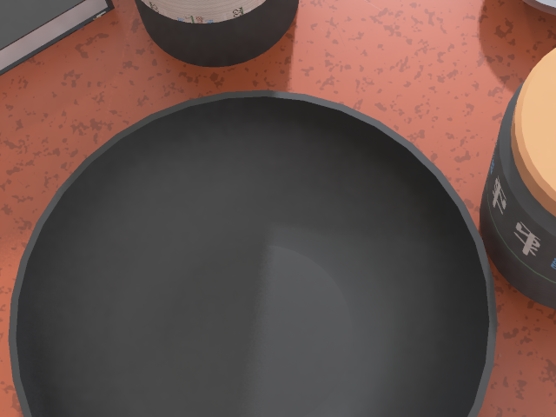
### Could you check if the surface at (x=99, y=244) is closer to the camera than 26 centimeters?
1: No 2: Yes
1

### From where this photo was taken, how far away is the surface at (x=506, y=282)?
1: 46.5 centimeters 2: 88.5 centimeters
1

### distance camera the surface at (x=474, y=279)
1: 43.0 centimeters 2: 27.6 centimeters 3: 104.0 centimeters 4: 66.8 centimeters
1

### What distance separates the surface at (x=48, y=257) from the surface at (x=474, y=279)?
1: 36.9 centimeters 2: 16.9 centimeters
2

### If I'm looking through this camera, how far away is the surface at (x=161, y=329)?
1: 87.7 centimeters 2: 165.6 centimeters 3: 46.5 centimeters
3

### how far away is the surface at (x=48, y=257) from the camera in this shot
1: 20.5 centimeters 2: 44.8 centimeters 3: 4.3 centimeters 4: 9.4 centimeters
2

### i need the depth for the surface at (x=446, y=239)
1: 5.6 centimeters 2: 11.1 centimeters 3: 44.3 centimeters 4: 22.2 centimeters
3

